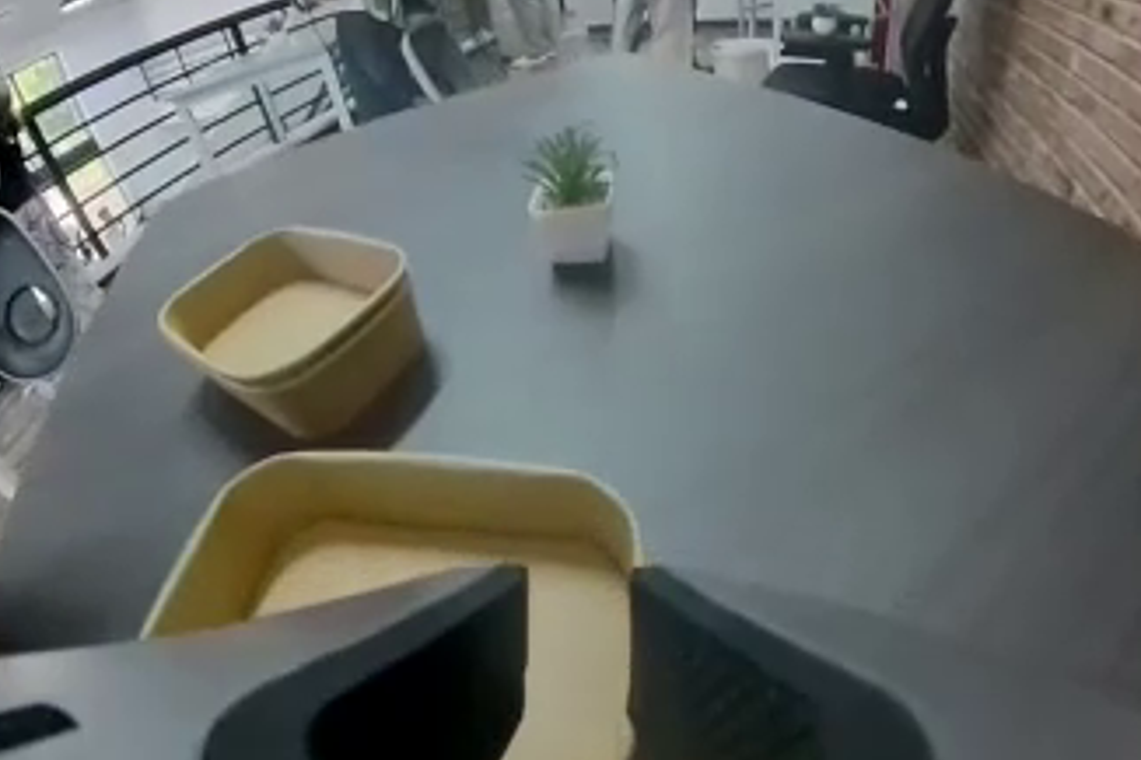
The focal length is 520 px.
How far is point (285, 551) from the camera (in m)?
0.199
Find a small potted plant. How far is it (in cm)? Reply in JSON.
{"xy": [575, 169], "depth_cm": 32.7}
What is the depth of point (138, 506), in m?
0.235
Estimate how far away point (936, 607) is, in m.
0.153
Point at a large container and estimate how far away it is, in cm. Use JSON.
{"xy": [302, 327], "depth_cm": 32.4}
